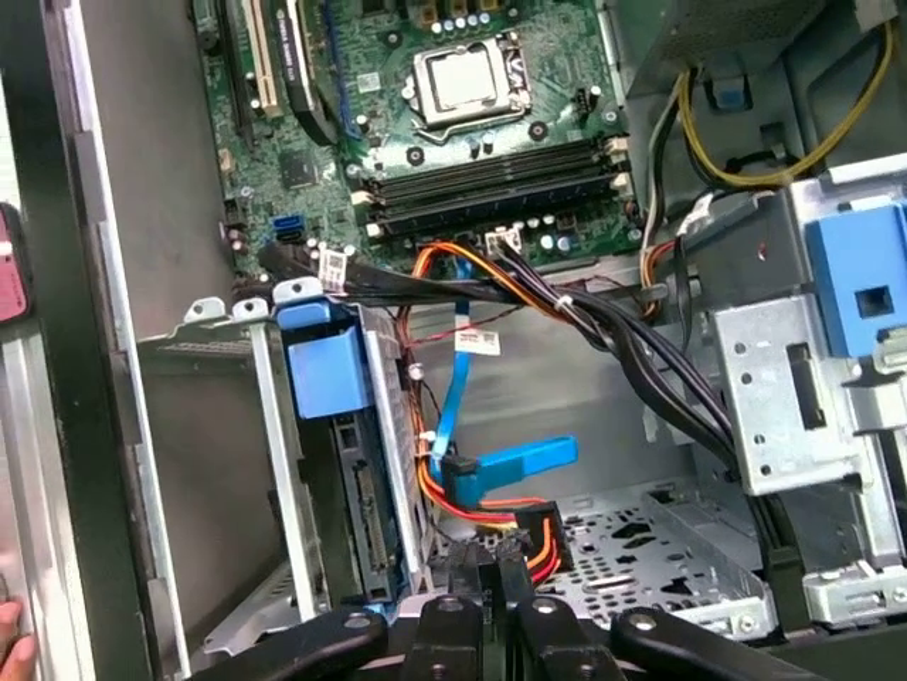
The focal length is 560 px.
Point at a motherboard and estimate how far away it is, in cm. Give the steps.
Pixel: (386, 128)
Opposite edges: (216, 138), (625, 127)
Apparent span = √((625 − 216)² + (138 − 127)²) = 409 px
Real span ≈ 24.8 cm
Depth = focal length × real span ÷ apparent span = 560 × 24.8 ÷ 409 = 34.0 cm
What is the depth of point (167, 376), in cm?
24.8
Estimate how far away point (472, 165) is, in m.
0.33
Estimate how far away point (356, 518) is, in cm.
19.6
